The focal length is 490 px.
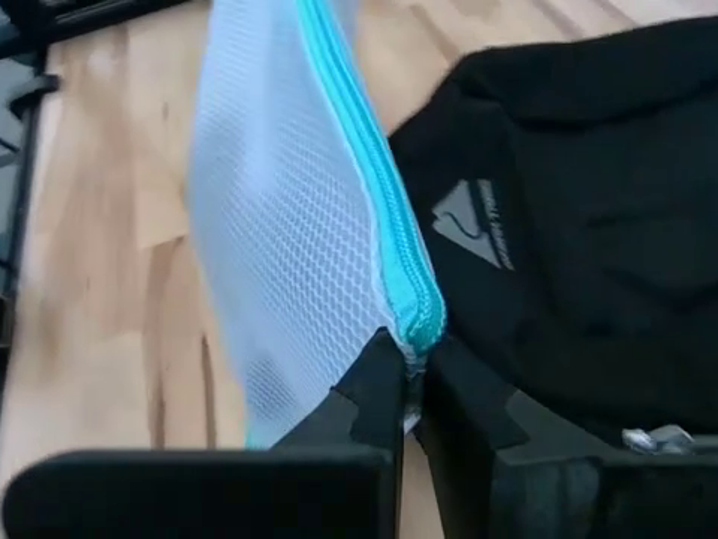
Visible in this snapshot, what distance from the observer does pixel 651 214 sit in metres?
0.29

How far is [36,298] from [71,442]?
127 mm

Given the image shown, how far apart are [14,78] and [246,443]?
555mm

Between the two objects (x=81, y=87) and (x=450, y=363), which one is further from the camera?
(x=81, y=87)

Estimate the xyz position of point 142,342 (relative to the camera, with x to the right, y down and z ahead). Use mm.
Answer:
(-148, 50, 334)

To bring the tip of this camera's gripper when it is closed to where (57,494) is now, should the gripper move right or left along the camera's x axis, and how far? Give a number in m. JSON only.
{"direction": "left", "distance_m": 0.034}

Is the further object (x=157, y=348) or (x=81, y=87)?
(x=81, y=87)

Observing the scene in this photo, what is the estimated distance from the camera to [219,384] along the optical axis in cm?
30.8

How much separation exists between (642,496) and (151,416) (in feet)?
1.04

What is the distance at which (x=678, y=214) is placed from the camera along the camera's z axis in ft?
0.92

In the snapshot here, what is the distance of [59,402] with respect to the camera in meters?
0.32

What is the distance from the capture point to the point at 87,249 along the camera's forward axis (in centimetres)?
38.9

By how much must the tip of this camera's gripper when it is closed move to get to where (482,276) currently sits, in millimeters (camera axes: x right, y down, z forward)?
(60, -15, 177)

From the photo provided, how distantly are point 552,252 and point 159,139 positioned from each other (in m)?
0.36

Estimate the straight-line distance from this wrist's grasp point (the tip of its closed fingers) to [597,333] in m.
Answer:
0.19

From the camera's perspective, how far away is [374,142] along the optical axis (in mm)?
119

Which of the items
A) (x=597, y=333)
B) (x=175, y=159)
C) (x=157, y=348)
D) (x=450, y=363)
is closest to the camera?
(x=450, y=363)

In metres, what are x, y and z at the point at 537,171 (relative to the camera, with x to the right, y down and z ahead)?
(0.119, -0.065, 0.320)

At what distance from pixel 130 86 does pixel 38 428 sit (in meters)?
0.36

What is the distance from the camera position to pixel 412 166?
33.9 centimetres

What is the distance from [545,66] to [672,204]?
137 millimetres

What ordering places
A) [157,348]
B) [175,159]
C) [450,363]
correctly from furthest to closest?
1. [175,159]
2. [157,348]
3. [450,363]

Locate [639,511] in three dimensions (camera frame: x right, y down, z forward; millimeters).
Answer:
(20, 17, 34)

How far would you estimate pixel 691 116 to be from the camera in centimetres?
31.7

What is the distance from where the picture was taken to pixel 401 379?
0.08m

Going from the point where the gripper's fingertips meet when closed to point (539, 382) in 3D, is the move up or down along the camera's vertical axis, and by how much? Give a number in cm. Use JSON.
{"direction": "down", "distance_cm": 4.0}

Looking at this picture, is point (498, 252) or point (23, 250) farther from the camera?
point (23, 250)
